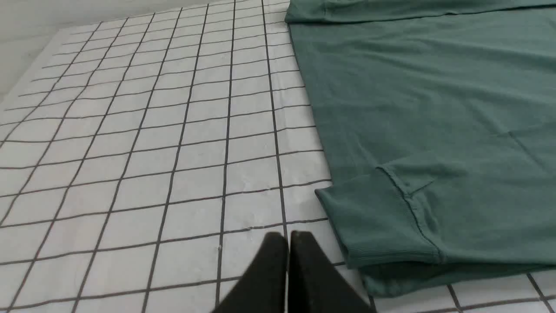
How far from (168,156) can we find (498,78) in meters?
0.335

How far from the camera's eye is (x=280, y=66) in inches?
19.01

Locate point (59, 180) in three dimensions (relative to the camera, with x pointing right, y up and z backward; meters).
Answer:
(-0.203, -0.018, -0.364)

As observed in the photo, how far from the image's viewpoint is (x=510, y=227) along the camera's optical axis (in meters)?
0.266

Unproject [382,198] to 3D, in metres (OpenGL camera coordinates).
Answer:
(0.075, -0.027, -0.285)

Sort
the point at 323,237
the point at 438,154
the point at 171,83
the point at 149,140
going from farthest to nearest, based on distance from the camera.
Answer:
the point at 171,83 > the point at 149,140 > the point at 438,154 > the point at 323,237

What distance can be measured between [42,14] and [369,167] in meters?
0.660

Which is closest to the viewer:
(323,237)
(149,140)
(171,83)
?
(323,237)

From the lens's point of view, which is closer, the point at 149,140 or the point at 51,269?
the point at 51,269

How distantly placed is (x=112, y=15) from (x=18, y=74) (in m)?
0.198

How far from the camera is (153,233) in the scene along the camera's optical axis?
302 mm

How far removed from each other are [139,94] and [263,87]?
0.495ft

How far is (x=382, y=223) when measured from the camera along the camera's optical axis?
0.876 ft

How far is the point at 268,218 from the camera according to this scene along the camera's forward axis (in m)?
0.299

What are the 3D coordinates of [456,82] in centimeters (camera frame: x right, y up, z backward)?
(17.7, 7.9, -39.6)

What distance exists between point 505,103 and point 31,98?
1.773ft

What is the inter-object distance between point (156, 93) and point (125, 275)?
0.257 metres

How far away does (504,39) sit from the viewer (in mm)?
450

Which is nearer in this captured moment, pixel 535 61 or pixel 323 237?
pixel 323 237

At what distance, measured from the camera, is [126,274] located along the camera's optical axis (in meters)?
0.275

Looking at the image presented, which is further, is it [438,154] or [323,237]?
[438,154]

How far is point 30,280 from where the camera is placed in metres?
0.281

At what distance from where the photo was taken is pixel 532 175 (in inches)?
11.74
